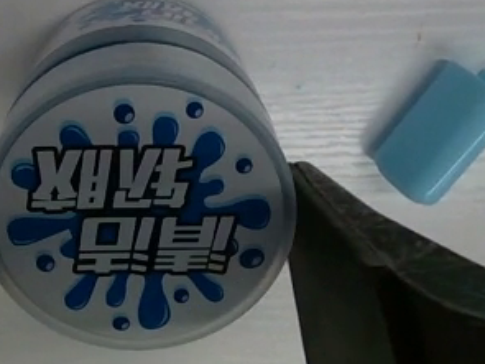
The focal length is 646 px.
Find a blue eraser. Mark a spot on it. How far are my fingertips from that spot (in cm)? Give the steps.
Where the fingertips would meet: pixel (140, 173), depth ~ 14.9 cm
Blue eraser: pixel (446, 132), depth ~ 18.3 cm
Forward = object depth - fingertip depth = 18.3 - 14.9 = 3.4 cm
Right of the fingertips ~ 8.6 cm
Down from the fingertips ~ -0.8 cm
Total distance = sqrt(forward**2 + right**2 + down**2) = sqrt(3.4**2 + 8.6**2 + (-0.8)**2) = 9.3 cm
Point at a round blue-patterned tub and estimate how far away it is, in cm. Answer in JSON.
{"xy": [138, 211], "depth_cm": 12.6}
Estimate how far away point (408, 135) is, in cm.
19.0
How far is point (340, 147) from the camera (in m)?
0.199
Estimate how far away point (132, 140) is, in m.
0.121
